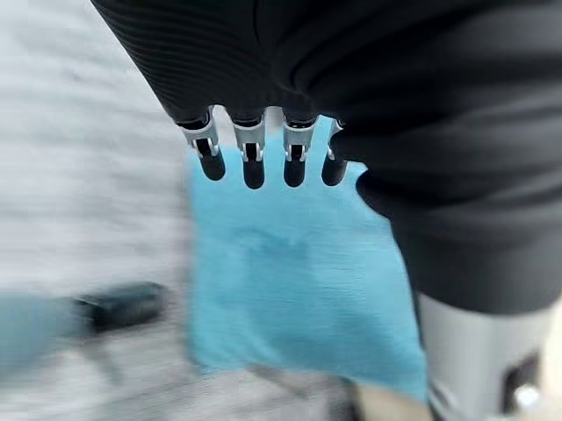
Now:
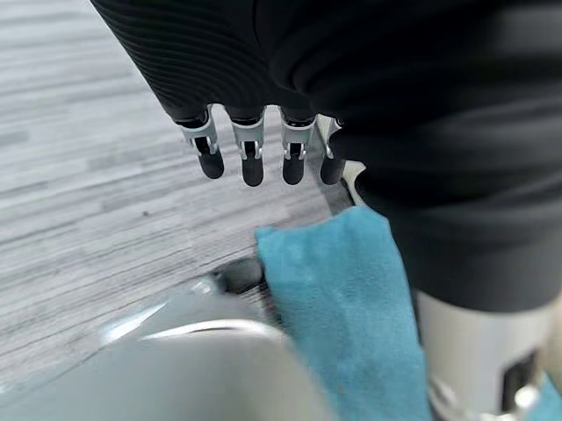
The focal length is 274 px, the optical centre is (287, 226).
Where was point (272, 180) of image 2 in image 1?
hidden
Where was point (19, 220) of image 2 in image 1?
out of view
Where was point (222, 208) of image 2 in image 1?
hidden
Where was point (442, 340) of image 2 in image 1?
on the gripper
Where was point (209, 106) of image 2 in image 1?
on the gripper
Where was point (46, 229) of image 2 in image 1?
out of view
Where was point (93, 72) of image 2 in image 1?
out of view
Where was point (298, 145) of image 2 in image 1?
on the gripper
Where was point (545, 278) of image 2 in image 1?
on the gripper
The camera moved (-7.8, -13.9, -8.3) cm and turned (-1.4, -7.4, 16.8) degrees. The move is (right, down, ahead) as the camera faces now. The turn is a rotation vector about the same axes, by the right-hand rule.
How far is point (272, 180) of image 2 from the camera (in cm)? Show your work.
Match in image 1: hidden, so can't triangulate
Estimated depth ≈ 67.3 cm
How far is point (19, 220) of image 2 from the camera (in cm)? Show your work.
Match in image 1: out of view, so can't triangulate
Estimated depth ≈ 54.1 cm
